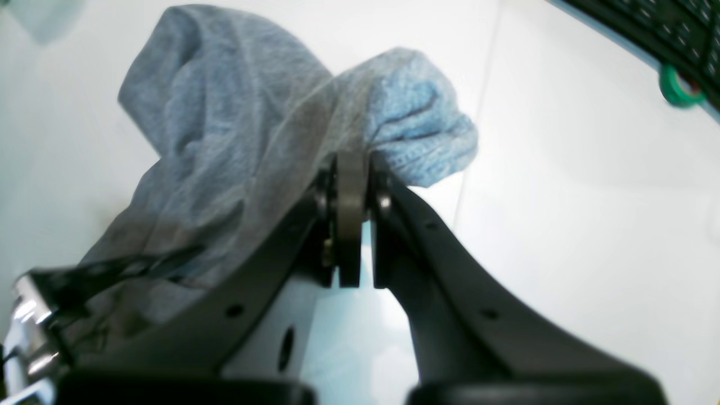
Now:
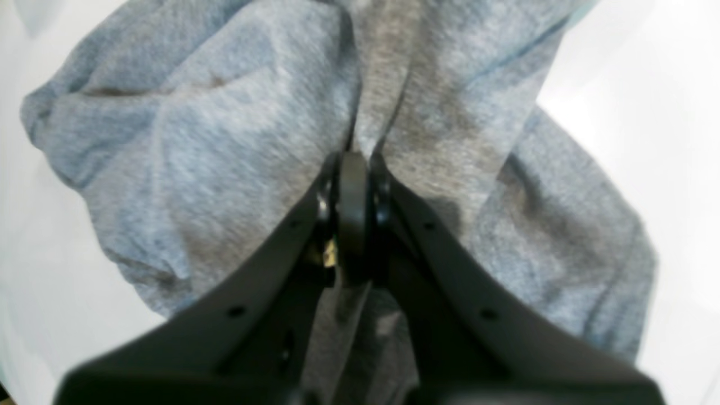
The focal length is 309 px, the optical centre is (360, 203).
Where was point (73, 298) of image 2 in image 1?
[100, 214]
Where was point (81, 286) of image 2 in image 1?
[108, 204]
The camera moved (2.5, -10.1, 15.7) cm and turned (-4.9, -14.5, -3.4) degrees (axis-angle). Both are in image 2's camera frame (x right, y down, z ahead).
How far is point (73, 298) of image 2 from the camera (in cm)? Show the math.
Same point in image 1: (100, 214)
Lens distortion: small
With the camera's turn undone = (100, 214) rotated by (4.9, 14.5, 3.4) degrees = (212, 177)
Shift in x = 212 − 73 = 139 px
Pixels from centre = 212 − 360 = -148 px
Depth = (focal length × move right − pixels from centre × move ahead) / shift = (309 × 2.5 − (-148) × 15.7) / 139 = (772.5 − (-2323.6)) / 139 = 3096.1 / 139 = 22.3 cm
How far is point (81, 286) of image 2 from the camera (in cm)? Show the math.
Same point in image 1: (108, 204)
Lens distortion: small
With the camera's turn undone = (108, 204) rotated by (4.9, 14.5, 3.4) degrees = (218, 168)
Shift in x = 218 − 81 = 137 px
Pixels from centre = 218 − 360 = -142 px
Depth = (focal length × move right − pixels from centre × move ahead) / shift = (309 × 2.5 − (-142) × 15.7) / 137 = (772.5 − (-2229.4)) / 137 = 3001.9 / 137 = 21.9 cm
